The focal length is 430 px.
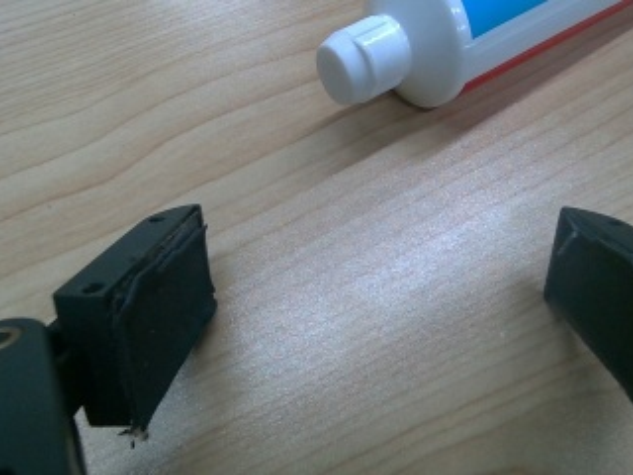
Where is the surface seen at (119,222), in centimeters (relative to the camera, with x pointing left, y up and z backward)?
(5.1, 0.4, -11.7)

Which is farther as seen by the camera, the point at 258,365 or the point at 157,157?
the point at 157,157

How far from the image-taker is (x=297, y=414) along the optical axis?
3.81 inches

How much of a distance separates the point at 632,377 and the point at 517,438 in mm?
32

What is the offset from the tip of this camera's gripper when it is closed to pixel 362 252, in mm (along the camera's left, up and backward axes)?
(2, -8, -4)

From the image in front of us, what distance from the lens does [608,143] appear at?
12.0cm

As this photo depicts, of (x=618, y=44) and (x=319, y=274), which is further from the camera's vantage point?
(x=618, y=44)

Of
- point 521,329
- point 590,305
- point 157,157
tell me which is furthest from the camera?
point 157,157

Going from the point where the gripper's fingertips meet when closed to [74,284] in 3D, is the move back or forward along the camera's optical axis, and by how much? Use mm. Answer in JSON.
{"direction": "back", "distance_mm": 40}

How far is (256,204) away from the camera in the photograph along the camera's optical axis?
0.118m

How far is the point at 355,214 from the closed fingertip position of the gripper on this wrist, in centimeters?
0.9

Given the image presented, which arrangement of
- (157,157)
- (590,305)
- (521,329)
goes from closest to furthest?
(590,305) < (521,329) < (157,157)

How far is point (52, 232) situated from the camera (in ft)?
0.384

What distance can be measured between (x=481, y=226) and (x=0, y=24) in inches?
6.56

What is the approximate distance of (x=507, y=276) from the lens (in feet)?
0.349

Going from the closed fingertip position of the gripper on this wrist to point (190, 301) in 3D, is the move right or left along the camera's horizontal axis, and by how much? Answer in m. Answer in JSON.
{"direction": "left", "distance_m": 0.039}

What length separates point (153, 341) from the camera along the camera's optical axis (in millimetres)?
75

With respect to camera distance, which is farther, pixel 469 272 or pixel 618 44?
pixel 618 44

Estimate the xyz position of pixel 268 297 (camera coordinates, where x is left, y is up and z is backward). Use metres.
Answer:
(0.012, -0.015, -0.108)

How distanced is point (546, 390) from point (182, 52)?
142mm

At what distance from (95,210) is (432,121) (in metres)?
0.097

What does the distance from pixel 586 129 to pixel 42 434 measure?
0.144 m

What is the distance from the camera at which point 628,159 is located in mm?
118

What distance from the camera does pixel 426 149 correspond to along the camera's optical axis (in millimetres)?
122

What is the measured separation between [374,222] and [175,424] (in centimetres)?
6.7

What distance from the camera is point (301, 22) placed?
144 mm

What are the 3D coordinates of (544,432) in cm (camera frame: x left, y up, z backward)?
(-5.1, -4.4, -9.2)
